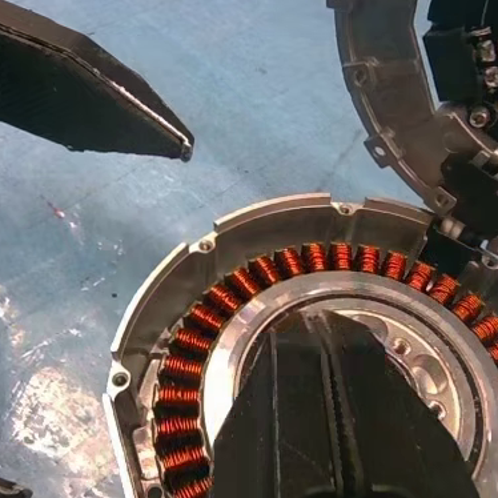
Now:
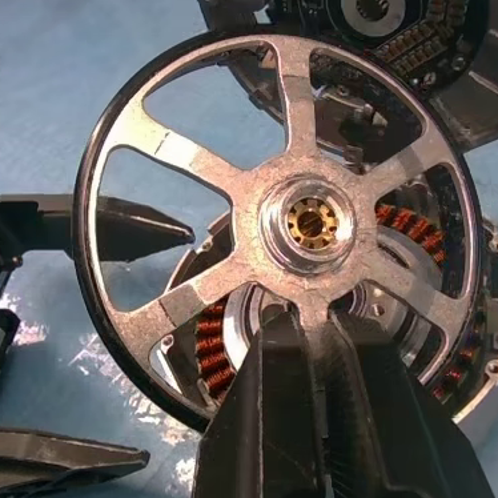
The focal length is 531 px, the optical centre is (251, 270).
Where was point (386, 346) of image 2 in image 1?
on the gripper
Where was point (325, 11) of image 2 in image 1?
out of view
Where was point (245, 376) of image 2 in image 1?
on the gripper
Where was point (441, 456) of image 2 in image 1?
on the gripper
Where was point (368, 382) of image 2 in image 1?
on the gripper
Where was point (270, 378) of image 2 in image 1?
on the gripper
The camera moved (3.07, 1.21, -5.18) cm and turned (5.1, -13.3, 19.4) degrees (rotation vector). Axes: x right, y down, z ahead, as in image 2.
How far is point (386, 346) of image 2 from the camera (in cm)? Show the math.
Match in image 1: it moves with the camera, so can't triangulate
Depth ≈ 8.0 cm
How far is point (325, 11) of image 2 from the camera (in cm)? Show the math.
Match in image 1: out of view, so can't triangulate
Depth ≈ 13.2 cm
